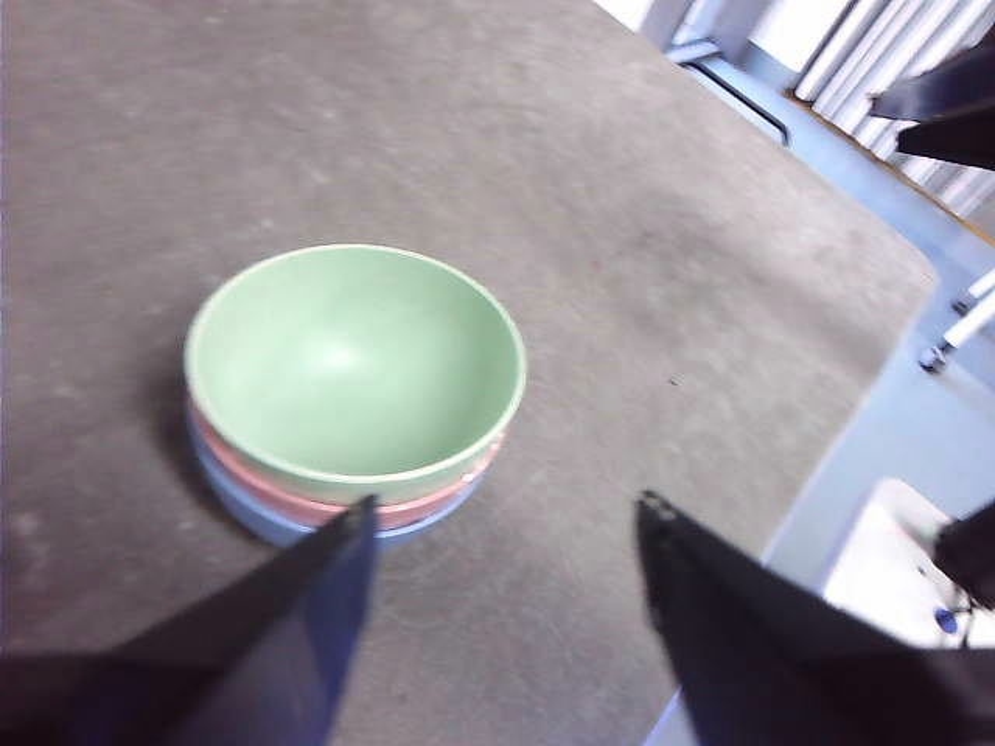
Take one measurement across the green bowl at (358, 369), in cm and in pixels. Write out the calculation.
True span ≈ 15.2 cm
Edge pixels: (185, 373), (524, 373)
Span in the image = 524 - 185 = 339 px
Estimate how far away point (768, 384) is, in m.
0.599
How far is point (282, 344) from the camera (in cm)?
39.3
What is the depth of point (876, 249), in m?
0.826
